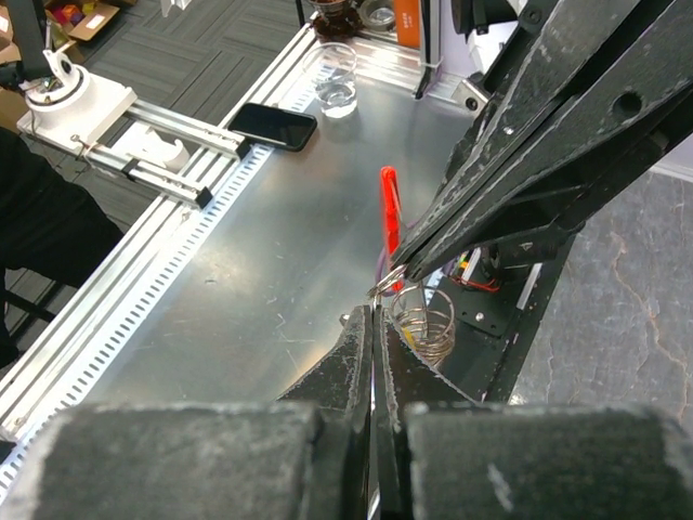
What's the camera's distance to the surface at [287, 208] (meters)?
Around 0.733 m.

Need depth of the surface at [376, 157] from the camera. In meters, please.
It's roughly 0.753 m from the lens.

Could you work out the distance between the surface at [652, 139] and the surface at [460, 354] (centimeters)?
I'd say 46.3 cm.

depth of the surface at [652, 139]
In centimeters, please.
Maybe 15.2 cm.

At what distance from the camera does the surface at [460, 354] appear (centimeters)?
Maybe 58.3 cm.

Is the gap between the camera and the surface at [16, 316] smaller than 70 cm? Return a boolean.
false

